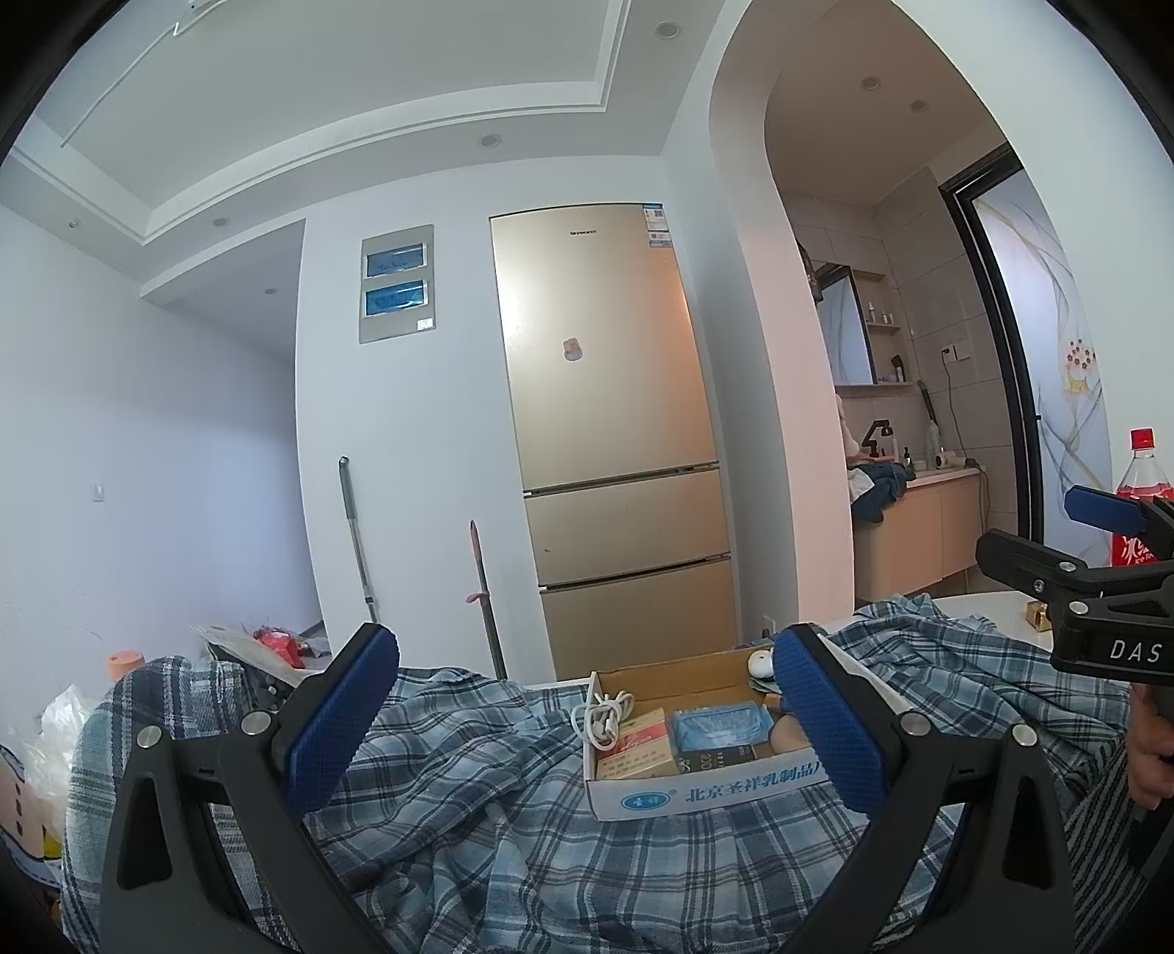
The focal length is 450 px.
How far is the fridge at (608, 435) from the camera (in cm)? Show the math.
True size ≈ 51.0 cm
Edge pixels: (518, 449), (709, 421)
Size in the image = √((709 - 518)² + (449 - 421)²) = 193 px
Distance = focal length · true size / size in the image = 450 · 51.0 / 193 = 118.9 cm
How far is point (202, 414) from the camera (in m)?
2.157
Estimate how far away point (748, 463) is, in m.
1.536
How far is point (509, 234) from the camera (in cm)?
111.3
